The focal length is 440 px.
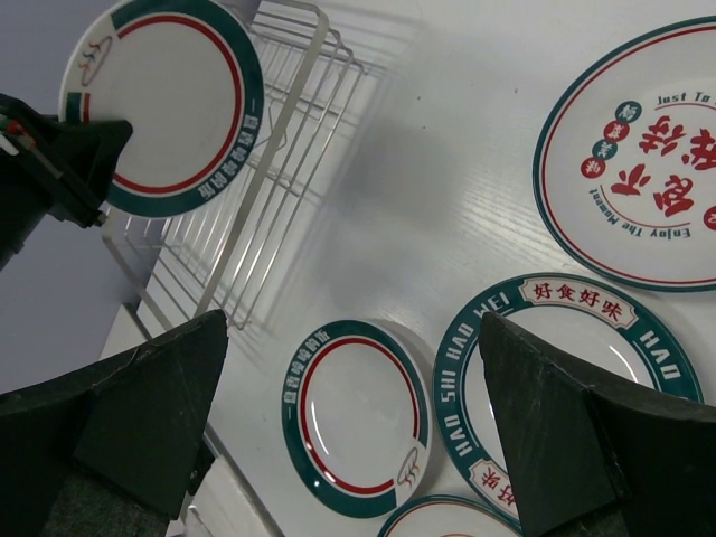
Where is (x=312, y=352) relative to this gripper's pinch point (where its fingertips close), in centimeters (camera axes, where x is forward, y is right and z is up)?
(35.8, -5.7, -8.1)

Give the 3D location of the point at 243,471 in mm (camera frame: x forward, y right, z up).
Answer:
(577, -163, -271)

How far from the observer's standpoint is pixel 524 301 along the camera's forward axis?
0.374 metres

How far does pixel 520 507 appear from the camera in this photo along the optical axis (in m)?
0.108

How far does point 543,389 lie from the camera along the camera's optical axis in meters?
0.094

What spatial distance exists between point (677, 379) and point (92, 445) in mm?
344

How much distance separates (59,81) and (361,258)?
1.671ft

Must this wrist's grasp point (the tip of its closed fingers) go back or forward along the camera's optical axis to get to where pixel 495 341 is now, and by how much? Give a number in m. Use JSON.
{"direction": "back", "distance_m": 0.020}

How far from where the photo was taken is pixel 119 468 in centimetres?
8.6

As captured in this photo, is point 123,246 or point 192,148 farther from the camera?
point 123,246

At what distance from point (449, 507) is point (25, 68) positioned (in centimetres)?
74.3

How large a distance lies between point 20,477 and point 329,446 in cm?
46.5

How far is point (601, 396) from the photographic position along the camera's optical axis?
76 mm

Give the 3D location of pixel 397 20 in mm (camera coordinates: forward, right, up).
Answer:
(519, 36, 292)

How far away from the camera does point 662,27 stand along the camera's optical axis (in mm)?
328

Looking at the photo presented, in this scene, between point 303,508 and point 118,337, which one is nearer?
point 303,508

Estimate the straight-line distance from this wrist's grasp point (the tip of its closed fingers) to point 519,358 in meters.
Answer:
0.060

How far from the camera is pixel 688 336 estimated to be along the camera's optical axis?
12.04 inches

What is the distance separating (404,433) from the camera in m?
0.436

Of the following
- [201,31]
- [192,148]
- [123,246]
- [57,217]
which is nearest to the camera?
[57,217]

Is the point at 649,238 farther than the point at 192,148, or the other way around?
the point at 192,148

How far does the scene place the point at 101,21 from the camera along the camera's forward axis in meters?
0.300

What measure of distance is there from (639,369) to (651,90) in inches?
8.53

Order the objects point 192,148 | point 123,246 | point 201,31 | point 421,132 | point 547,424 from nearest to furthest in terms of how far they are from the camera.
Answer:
1. point 547,424
2. point 201,31
3. point 192,148
4. point 421,132
5. point 123,246

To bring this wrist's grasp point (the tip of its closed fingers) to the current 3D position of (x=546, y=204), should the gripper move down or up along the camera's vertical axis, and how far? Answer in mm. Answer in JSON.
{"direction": "up", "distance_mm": 71}

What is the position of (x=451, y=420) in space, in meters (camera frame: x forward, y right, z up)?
(0.392, 0.075, -0.137)

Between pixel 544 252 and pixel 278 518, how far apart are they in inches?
17.17
